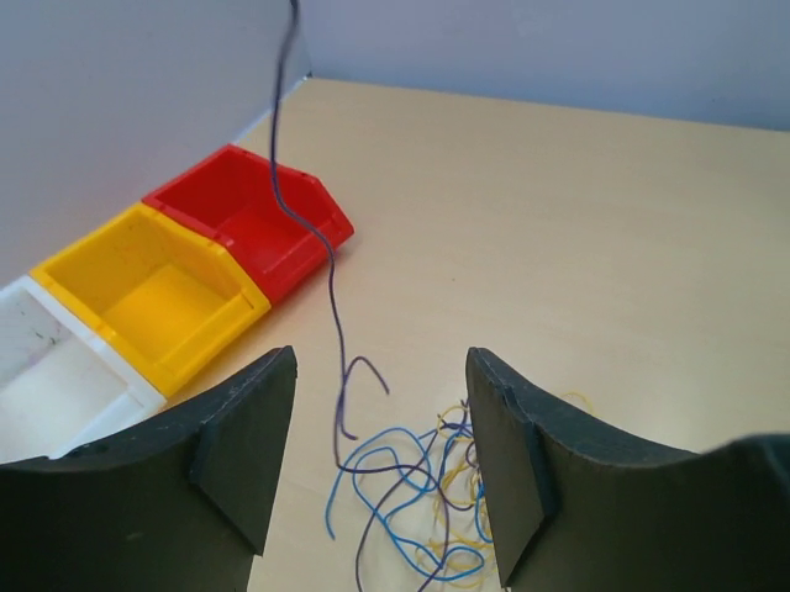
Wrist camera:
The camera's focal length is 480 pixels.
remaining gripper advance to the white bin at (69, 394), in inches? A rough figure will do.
5 in.
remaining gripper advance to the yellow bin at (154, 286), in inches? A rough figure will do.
10 in.
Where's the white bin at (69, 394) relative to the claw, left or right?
Left.
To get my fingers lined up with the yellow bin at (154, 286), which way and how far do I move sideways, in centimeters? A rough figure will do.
Left 25 cm.
